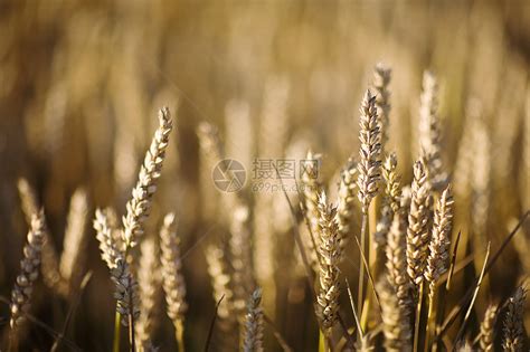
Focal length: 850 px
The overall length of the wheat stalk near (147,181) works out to 9.0 cm.
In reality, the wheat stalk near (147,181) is 1.1 cm wide.
